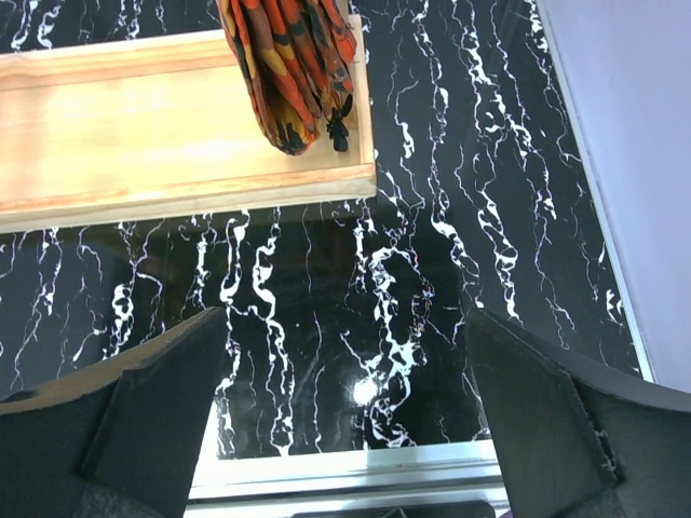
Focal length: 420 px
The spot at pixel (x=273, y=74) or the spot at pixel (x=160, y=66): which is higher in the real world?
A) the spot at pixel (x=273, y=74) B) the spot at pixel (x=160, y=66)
A)
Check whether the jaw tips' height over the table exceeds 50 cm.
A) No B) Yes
A)
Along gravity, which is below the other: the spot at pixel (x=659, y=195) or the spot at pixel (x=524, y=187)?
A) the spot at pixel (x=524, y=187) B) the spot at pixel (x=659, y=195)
A)
